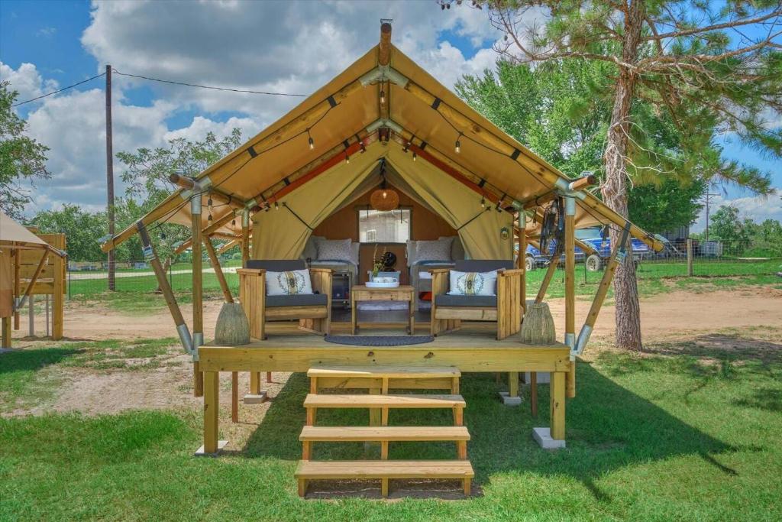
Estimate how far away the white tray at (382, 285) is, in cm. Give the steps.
Edge pixels: (365, 284), (399, 285)
Actual size ≈ 33.9 cm
Apparent size = √((399 - 365)² + (285 - 284)²) = 34 px
Focal length ≈ 560 px
Distance = focal length · actual size / apparent size = 560 · 33.9 / 34 = 558.4 cm
